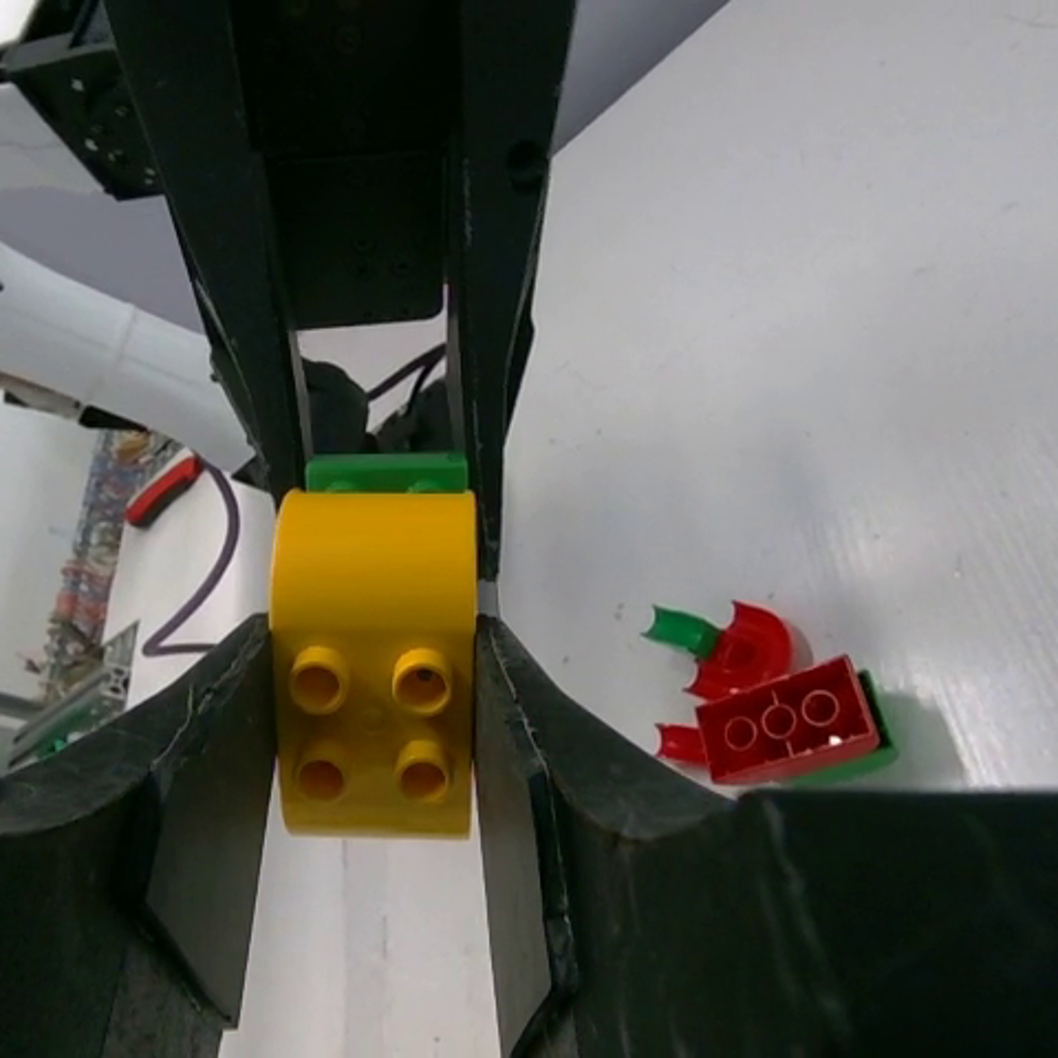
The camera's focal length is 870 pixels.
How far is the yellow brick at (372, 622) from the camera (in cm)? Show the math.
Real size ≈ 5.6 cm
Edge pixels: (372, 492), (372, 836)
Size in the image = 836 - 492 = 344 px
Depth = focal length × real size / size in the image = 870 × 5.6 / 344 = 14.2 cm
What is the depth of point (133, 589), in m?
0.997
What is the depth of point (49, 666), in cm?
215.4
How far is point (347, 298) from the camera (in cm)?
21.4
